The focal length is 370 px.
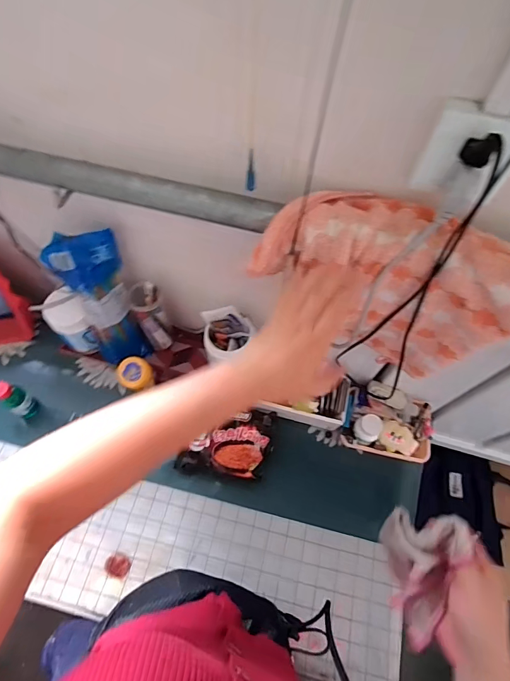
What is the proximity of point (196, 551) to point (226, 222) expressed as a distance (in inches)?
22.50

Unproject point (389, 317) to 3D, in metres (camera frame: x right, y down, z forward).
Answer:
(0.182, -0.031, 0.500)

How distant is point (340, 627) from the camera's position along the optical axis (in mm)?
620

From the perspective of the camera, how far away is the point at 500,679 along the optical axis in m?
0.319

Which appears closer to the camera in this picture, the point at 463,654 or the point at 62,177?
the point at 463,654

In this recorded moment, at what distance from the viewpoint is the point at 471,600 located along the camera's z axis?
1.129 feet

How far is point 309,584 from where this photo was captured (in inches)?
25.51

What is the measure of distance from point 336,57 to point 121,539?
0.760 m

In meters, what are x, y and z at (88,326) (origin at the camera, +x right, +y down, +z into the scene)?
(-0.331, -0.027, 0.738)

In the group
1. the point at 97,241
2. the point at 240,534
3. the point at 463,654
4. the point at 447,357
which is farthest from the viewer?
the point at 240,534

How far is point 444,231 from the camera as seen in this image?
1.342ft

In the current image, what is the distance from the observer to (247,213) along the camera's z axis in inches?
17.95

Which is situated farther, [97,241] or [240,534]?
[240,534]

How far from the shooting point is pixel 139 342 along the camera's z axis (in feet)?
2.633

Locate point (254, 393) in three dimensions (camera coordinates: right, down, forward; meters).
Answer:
(-0.001, 0.050, 0.351)

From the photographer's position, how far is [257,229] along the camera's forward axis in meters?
0.463

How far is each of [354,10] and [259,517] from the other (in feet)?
2.360

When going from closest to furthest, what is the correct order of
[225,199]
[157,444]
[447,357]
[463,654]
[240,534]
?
[157,444] → [463,654] → [225,199] → [447,357] → [240,534]

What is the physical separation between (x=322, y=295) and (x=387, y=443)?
446mm

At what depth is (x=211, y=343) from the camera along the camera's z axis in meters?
0.712

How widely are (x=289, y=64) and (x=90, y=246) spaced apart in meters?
0.433

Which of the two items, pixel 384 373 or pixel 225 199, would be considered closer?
pixel 225 199

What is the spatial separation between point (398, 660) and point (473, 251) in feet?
2.121
